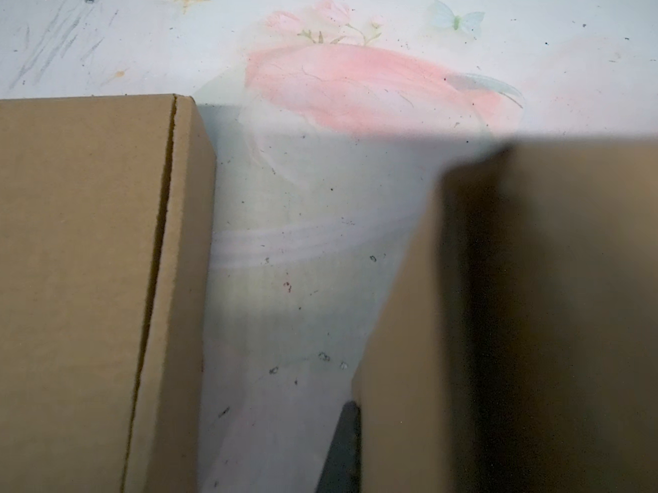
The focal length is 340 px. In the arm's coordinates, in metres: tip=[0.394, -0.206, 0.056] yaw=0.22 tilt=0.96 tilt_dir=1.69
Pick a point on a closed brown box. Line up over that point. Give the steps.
Closed brown box: at (28, 282)
Where the gripper would land: (344, 415)
Offset right in the picture ≈ -0.106 m
Offset up in the picture ≈ 0.037 m
Picture right, in the arm's axes = (cos(yaw), sin(yaw)) = (cos(0.22), sin(0.22)) = (0.976, 0.218)
Picture up, in the arm's axes = (-sin(yaw), cos(yaw)) = (-0.218, 0.976)
Move = offset right × picture right + offset up × picture up = -0.106 × (0.976, 0.218) + 0.037 × (-0.218, 0.976) = (-0.112, 0.013) m
Target = tip + move = (0.394, -0.206) + (-0.112, 0.013) = (0.282, -0.193) m
Distance to move = √((-0.112)² + 0.013²) = 0.113 m
Lined up to begin with (within 0.02 m)? 0.113 ≥ 0.02, so no
